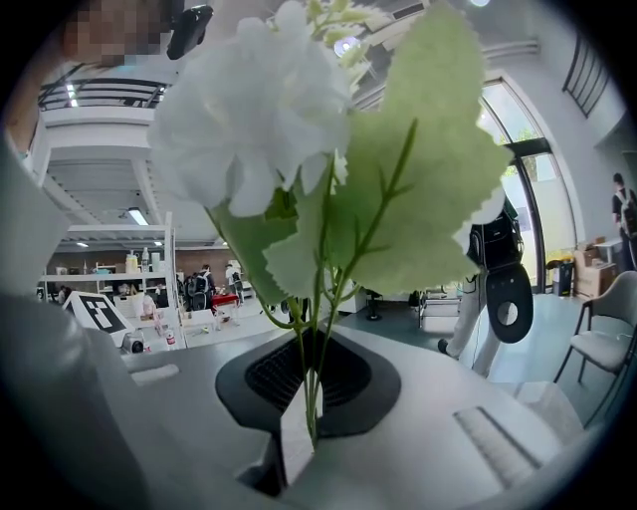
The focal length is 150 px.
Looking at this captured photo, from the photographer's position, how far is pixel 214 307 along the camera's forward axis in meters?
3.018

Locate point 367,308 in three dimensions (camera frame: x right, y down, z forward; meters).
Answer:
(1.034, 1.178, 2.868)

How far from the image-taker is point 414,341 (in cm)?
146.8

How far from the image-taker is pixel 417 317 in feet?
6.603

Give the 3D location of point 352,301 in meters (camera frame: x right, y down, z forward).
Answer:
(0.717, 1.016, 2.878)

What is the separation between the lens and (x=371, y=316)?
2415 millimetres

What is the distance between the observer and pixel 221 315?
3.857 meters

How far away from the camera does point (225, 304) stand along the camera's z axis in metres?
3.174

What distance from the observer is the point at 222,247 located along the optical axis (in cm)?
594.8

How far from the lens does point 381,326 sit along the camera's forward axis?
203.5 cm

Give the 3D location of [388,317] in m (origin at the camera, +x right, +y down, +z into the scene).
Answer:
(1.207, 1.125, 2.273)

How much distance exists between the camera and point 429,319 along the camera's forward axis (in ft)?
6.003
